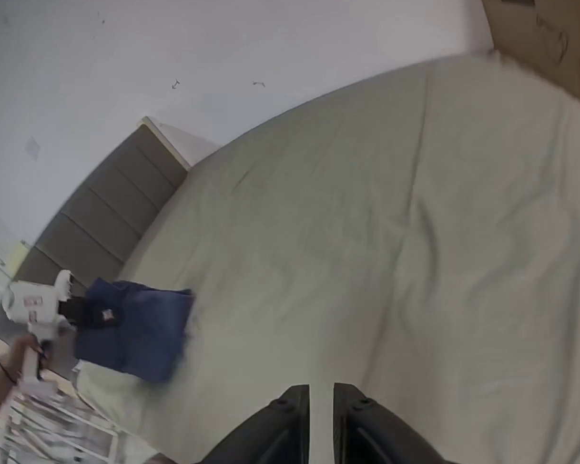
Distance from camera: which is greater, the point at column 322, row 99 or the shirt @ column 137, row 333?
the point at column 322, row 99

Which one is closer up, the point at column 339, row 141 or the point at column 317, row 398?
the point at column 317, row 398

How much distance separates the camera from the point at column 247, row 59 in centimeters?
98.3 cm

The point at column 401, row 388 — depth in centimeters?
20.3 cm

Range to the point at column 420, row 317 in centimeters?
24.0 cm

